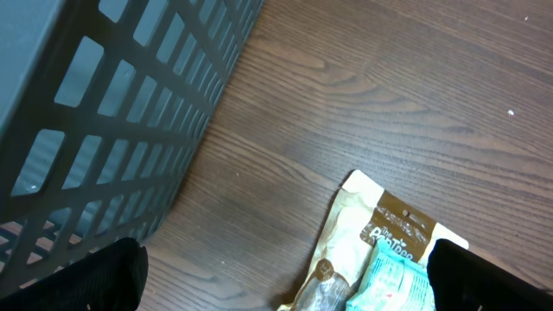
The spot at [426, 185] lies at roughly 32.0 cm from the camera.
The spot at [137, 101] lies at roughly 15.4 cm from the camera.
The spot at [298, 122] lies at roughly 33.1 cm from the camera.
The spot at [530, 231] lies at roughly 31.1 cm from the camera.
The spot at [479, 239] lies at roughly 31.4 cm from the camera.
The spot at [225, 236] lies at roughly 33.1 cm from the camera.
